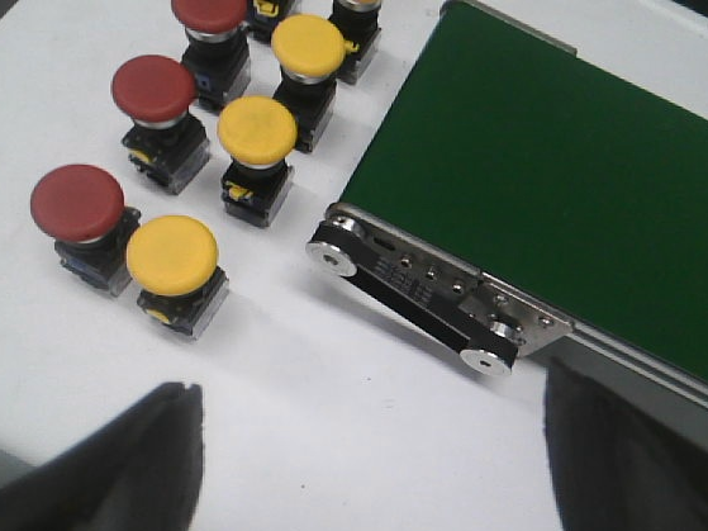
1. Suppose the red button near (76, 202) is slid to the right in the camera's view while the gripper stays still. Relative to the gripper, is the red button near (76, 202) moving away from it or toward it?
toward it
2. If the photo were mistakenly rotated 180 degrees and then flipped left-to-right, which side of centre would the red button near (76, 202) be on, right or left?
left
